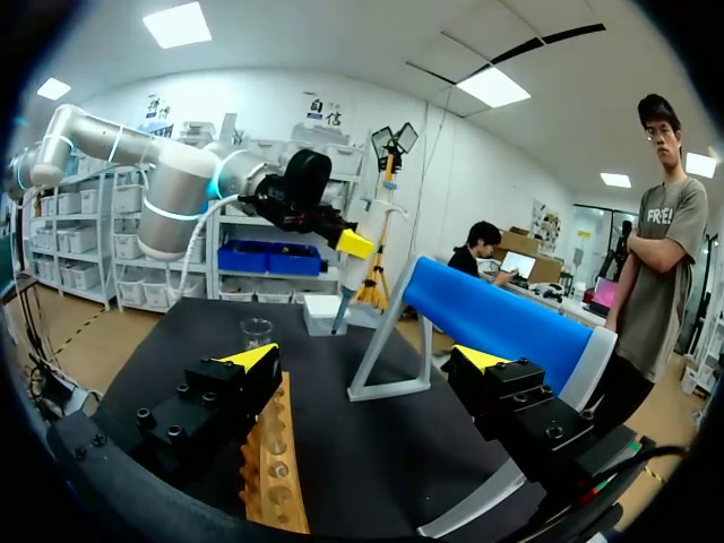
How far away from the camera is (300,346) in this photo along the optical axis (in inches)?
20.71

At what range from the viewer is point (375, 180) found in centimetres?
240.7

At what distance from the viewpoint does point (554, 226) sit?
3.679 m

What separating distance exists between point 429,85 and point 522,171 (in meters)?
2.236

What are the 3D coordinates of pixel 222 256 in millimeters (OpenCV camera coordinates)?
(-1117, -72, 1604)

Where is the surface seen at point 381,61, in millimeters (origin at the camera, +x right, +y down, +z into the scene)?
(142, -1965, 1678)

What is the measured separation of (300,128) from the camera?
6.763 ft

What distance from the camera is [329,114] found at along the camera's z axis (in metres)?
2.116

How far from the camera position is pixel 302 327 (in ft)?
2.041

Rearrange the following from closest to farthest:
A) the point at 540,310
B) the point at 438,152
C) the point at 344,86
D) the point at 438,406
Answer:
the point at 540,310
the point at 438,406
the point at 344,86
the point at 438,152

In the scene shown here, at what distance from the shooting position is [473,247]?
62.94 inches

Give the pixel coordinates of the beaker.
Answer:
(256,333)

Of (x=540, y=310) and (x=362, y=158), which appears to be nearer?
(x=540, y=310)

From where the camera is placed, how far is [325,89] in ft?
6.634

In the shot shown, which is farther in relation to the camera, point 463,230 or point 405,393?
point 463,230

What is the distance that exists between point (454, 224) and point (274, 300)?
7.574 ft

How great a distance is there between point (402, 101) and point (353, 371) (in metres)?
2.858

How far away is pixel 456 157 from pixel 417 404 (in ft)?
9.964
